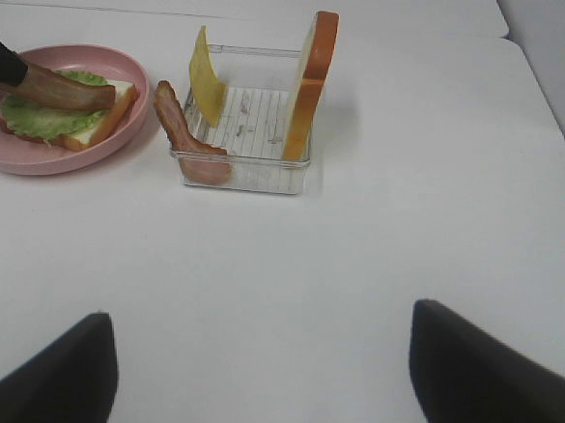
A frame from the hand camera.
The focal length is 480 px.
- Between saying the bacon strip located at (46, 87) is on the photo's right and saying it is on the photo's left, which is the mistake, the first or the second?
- the first
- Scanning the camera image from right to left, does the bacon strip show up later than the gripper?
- yes
